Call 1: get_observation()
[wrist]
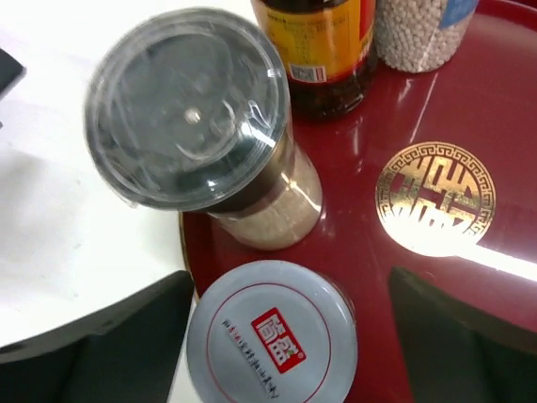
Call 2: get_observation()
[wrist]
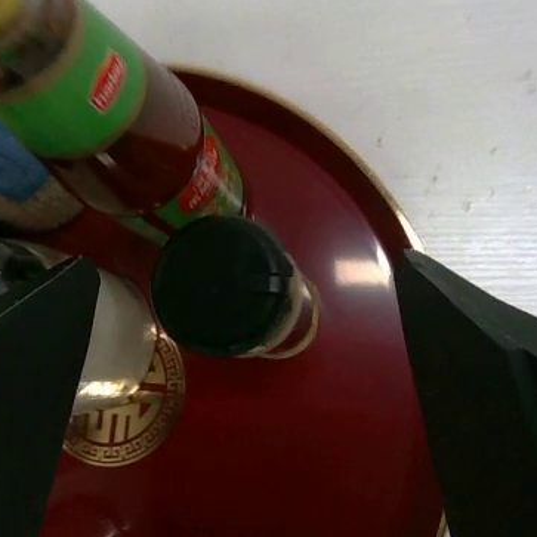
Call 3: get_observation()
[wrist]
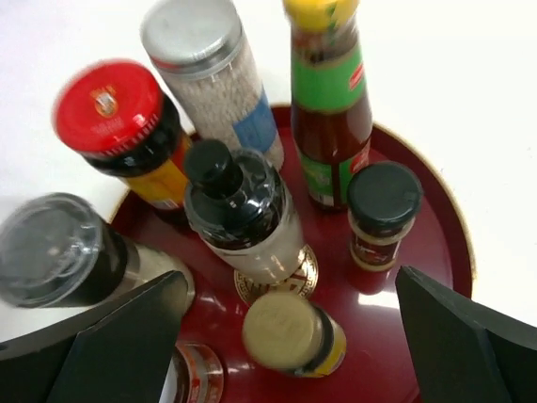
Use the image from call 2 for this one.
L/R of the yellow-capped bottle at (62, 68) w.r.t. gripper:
left
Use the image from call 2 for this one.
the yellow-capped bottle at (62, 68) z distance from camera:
13.3 cm
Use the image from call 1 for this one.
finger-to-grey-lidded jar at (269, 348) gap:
3.8 cm
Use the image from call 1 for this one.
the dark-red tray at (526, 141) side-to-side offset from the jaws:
right: 14.1 cm
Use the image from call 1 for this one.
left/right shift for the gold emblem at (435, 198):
right: 8.5 cm
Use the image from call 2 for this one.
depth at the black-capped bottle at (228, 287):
15.9 cm
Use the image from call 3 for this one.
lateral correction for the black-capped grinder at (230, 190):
left
